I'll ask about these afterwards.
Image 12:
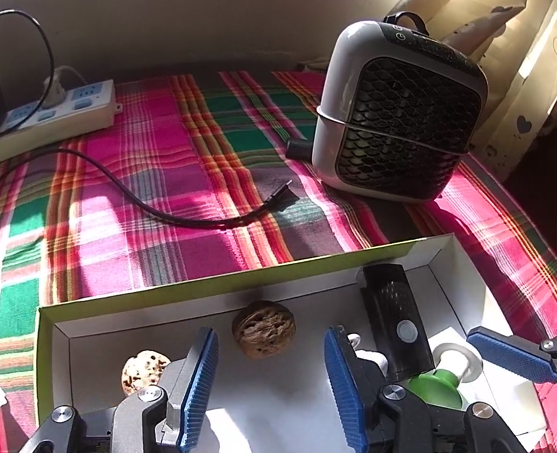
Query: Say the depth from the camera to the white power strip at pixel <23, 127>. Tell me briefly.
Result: Approximately 209 mm.
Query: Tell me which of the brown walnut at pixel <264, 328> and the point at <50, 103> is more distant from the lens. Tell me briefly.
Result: The point at <50, 103> is further away.
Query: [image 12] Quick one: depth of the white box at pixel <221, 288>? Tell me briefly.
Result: I'd estimate 136 mm.
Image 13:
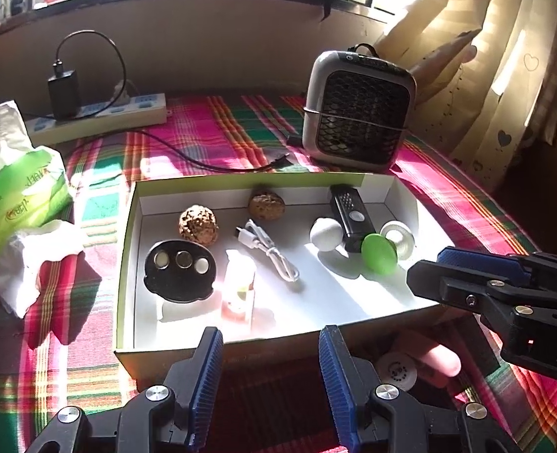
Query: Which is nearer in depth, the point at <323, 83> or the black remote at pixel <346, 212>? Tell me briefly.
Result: The black remote at pixel <346, 212> is closer.
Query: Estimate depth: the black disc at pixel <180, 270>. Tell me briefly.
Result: Roughly 181 mm from the viewpoint.
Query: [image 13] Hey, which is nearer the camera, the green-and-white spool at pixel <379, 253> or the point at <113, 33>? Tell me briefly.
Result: The green-and-white spool at pixel <379, 253> sits closer.
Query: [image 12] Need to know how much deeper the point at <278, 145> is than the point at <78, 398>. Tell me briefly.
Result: 162 mm more distance.
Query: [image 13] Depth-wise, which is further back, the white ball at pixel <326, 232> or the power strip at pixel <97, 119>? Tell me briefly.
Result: Probably the power strip.
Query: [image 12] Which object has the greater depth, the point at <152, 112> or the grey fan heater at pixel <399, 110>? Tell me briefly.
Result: It's the point at <152, 112>.
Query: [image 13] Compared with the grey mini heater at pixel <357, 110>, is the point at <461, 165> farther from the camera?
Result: Yes.
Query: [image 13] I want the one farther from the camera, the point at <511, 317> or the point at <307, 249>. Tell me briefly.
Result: The point at <307, 249>, it's more distant.
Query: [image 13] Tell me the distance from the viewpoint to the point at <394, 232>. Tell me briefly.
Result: It's 229 mm away.
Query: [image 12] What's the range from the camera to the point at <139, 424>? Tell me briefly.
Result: Looks like 58 mm.
